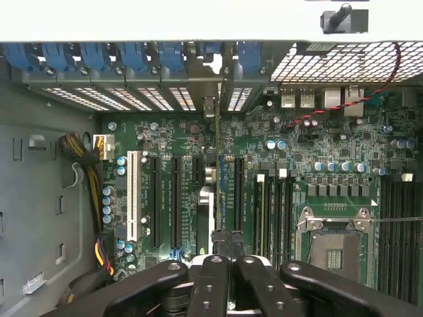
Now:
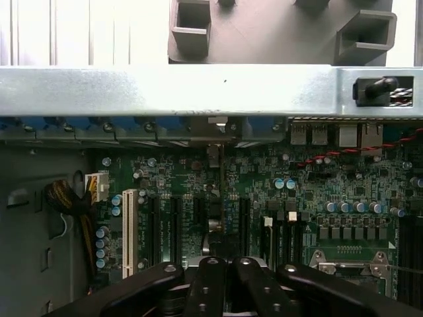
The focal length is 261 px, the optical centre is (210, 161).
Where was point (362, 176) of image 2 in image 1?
[347, 138]
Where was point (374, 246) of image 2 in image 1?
[358, 203]
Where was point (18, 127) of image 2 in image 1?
[42, 71]
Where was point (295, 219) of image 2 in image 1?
[285, 176]
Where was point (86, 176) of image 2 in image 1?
[95, 135]
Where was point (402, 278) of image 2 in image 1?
[383, 231]
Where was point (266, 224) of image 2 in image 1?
[258, 180]
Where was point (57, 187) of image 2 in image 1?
[71, 137]
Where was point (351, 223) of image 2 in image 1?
[337, 182]
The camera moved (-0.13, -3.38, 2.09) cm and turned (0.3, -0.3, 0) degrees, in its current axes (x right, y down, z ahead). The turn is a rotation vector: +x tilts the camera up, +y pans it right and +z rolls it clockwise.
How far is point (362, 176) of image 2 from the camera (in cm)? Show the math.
In image 1: (347, 138)
Lens distortion: small
Without the rotation = (347, 138) rotated by (-0.3, 0.3, 0) degrees = (349, 139)
Disparity in y = 139 - 176 = -37 px
Pixels from centre = 139 - 161 = -22 px
Depth = (focal length × move down - pixels from centre × move ahead) / disparity = (261 × (-3.38) - (-22) × 2.09) / (-37) = (-882.18 - (-45.98)) / (-37) = -836.2 / (-37) = 22.6 cm
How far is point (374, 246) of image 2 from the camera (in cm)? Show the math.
In image 1: (358, 203)
Lens distortion: small
Without the rotation = (358, 203) rotated by (-0.3, 0.3, 0) degrees = (360, 205)
Disparity in y = 205 - 246 = -41 px
Pixels from centre = 205 - 161 = 44 px
Depth = (focal length × move down - pixels from centre × move ahead) / disparity = (261 × (-3.38) - 44 × 2.09) / (-41) = (-882.18 - 91.96) / (-41) = -974.14 / (-41) = 23.8 cm
